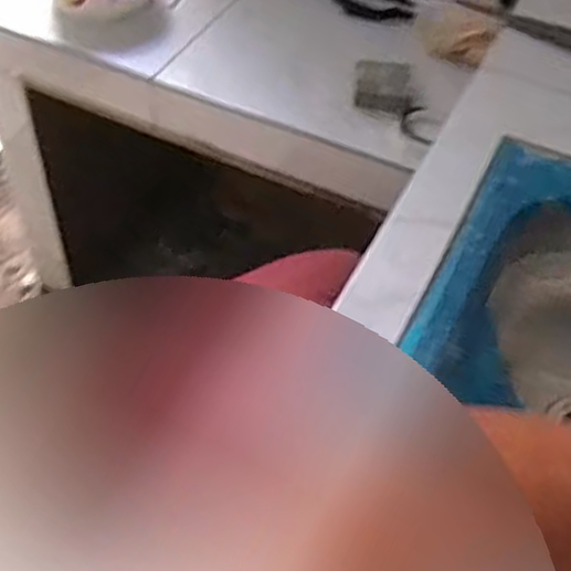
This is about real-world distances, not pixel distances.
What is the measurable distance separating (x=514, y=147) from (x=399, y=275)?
25.0 cm

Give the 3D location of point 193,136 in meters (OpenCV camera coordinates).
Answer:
(-0.155, -0.252, 1.383)

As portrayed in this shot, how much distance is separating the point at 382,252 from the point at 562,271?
24.5cm

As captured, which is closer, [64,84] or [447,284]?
[447,284]

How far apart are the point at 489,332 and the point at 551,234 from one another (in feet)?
0.470

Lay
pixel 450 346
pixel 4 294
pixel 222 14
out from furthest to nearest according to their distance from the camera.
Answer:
pixel 4 294, pixel 222 14, pixel 450 346

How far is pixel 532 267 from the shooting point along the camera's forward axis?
90.5 centimetres

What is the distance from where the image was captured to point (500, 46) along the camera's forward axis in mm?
1036

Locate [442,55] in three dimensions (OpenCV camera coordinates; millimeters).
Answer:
(260, -380, 1330)

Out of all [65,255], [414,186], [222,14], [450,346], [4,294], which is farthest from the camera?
[4,294]

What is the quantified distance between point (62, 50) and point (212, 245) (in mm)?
675

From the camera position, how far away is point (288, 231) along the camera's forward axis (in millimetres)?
2036

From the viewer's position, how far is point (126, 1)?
1422 mm

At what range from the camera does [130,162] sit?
175.9 centimetres

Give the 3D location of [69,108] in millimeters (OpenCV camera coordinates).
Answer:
(-418, -342, 1582)

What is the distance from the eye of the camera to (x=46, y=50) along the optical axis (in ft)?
4.689

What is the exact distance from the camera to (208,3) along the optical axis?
58.72 inches

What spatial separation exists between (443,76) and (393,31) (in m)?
0.129

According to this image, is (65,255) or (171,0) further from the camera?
(65,255)

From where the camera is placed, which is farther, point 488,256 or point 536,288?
point 536,288

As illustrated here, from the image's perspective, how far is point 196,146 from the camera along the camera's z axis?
1395mm

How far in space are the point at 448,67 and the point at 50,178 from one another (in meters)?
0.827

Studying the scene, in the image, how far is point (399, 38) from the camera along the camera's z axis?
1356 mm
